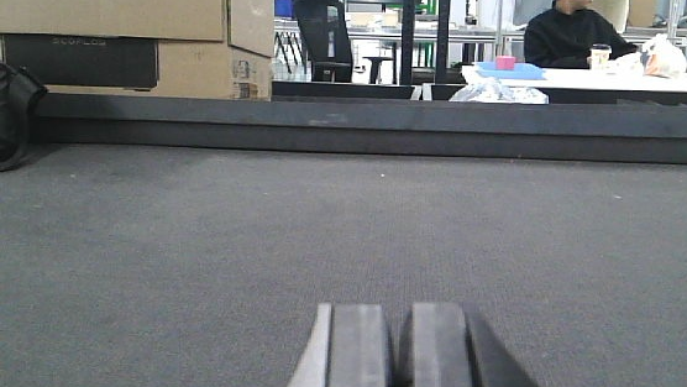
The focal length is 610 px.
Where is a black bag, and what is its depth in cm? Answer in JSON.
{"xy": [22, 90], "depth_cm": 81.3}
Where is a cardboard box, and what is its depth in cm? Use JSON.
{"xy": [204, 11], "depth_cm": 91.1}
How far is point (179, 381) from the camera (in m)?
0.38
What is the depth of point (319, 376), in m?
0.09
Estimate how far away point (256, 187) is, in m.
0.76
